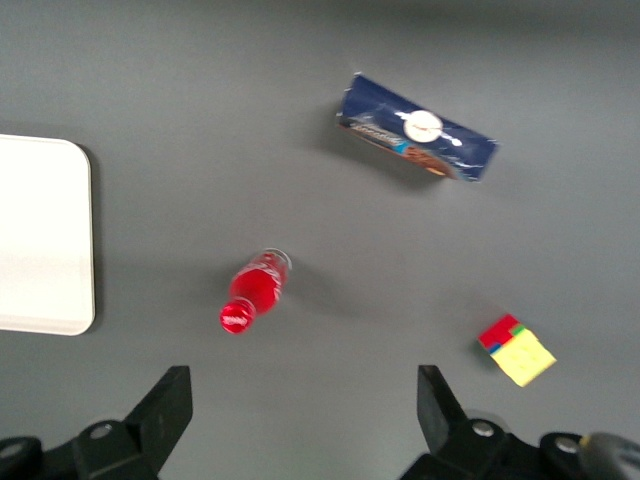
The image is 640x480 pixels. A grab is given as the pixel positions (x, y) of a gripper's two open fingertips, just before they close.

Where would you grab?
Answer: [[490, 367], [536, 329]]

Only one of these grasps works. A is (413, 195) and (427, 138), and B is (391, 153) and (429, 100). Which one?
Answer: B

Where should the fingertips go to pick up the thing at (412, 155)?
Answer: [[401, 162], [436, 99]]

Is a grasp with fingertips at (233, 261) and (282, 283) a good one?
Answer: No

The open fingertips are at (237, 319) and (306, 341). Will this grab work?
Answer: No

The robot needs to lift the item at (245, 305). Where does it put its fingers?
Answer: [[216, 288], [270, 322]]

